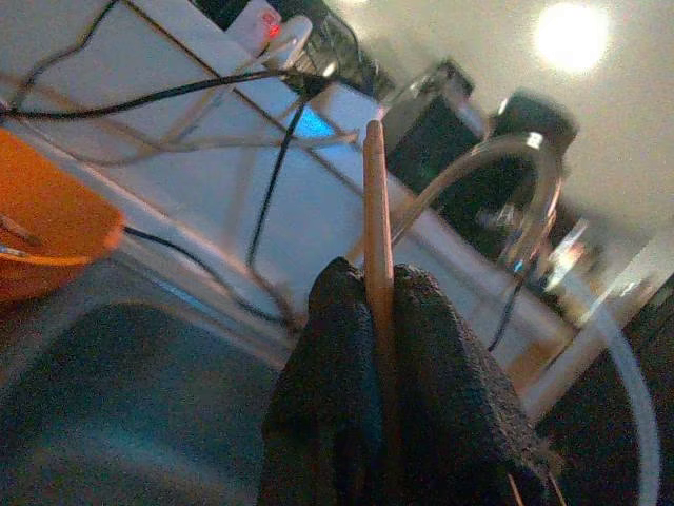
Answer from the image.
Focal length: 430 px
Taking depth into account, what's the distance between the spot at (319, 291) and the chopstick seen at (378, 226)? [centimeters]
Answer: Estimated: 2.5 cm.
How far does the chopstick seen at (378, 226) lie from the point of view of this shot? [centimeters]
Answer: 10.2 cm, roughly.
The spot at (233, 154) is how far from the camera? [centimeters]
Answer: Around 44.9 cm.
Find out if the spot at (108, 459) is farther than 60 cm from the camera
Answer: No
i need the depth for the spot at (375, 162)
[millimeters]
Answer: Looks like 124 mm.
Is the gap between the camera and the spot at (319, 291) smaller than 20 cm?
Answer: Yes
